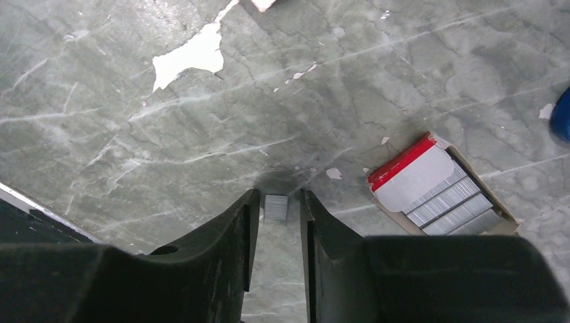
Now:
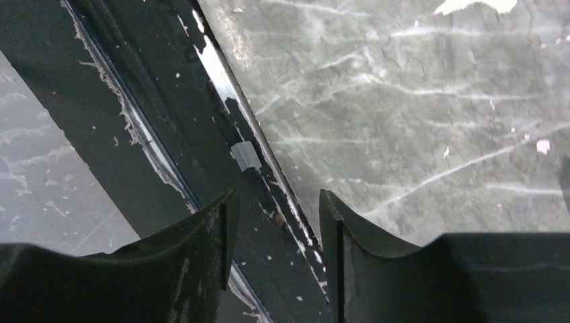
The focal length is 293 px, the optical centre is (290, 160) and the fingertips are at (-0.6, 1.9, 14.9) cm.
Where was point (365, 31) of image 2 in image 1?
[103, 124]
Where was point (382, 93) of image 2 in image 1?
[158, 170]
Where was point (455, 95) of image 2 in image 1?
[224, 154]
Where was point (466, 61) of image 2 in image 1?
[213, 123]
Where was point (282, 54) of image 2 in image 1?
[47, 162]
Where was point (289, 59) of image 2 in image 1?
[57, 165]
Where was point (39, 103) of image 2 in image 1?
out of view
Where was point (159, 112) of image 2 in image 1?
out of view
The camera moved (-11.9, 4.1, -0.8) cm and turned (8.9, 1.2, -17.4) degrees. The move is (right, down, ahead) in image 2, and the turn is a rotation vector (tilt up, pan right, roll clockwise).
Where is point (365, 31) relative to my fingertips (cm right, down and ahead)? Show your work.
In image 1: (103, 124)
Lens distortion: small
Without the rotation = (103, 124) rotated by (-8.9, -1.2, 17.4) degrees = (111, 114)
Disparity in x = 111 - 365 = -254 px
Pixels from centre = 111 - 290 = -179 px
Depth = (focal length * move right - pixels from centre * move ahead) / disparity = (293 * (-11.9) - (-179) * (-0.8)) / (-254) = (-3486.7 - 143.2) / (-254) = -3629.9 / (-254) = 14.3 cm
Right of the camera = (x - centre x) * depth / focal length = (365 - 290) * 14.3 / 293 = 3.7 cm
Down from the camera = (y - centre y) * depth / focal length = (31 - 160) * 14.3 / 293 = -6.3 cm
Offset = (right, down, depth) - fingertips = (3.7, -6.3, 14.3) - (-0.6, 1.9, 14.9) = (4.3, -8.2, -0.6) cm
Would closing now pinch that exact spot? no
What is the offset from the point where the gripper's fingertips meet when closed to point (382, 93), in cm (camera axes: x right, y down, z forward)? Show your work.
In image 1: (158, 170)
Lens distortion: small
Without the rotation = (158, 170) rotated by (-8.9, -1.2, 17.4) degrees = (146, 174)
Disparity in x = 146 - 382 = -236 px
Pixels from centre = 146 - 290 = -144 px
Depth = (focal length * move right - pixels from centre * move ahead) / disparity = (293 * (-11.9) - (-144) * (-0.8)) / (-236) = (-3486.7 - 115.2) / (-236) = -3601.9 / (-236) = 15.3 cm
Right of the camera = (x - centre x) * depth / focal length = (382 - 290) * 15.3 / 293 = 4.8 cm
Down from the camera = (y - centre y) * depth / focal length = (93 - 160) * 15.3 / 293 = -3.5 cm
Offset = (right, down, depth) - fingertips = (4.8, -3.5, 15.3) - (-0.6, 1.9, 14.9) = (5.4, -5.4, 0.4) cm
Would closing now pinch that exact spot? no
